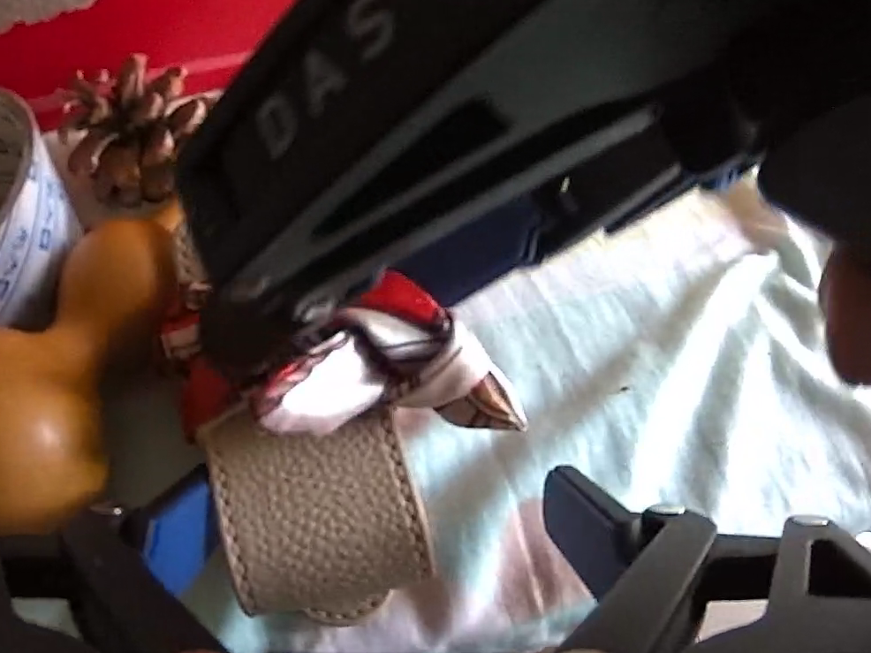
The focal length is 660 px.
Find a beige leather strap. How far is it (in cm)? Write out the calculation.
Position in the image: (323, 527)
Edges: (221, 532), (414, 489)
Apparent size = sqrt((414 - 221)^2 + (532 - 489)^2) = 198 px
Real size ≈ 4.2 cm
Depth = focal length * real size / apparent size = 660 * 4.2 / 198 = 14.0 cm
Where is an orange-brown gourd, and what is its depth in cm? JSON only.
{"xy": [0, 412], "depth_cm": 12.7}
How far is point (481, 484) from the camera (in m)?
0.177
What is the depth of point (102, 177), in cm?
20.7
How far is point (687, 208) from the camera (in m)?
0.237
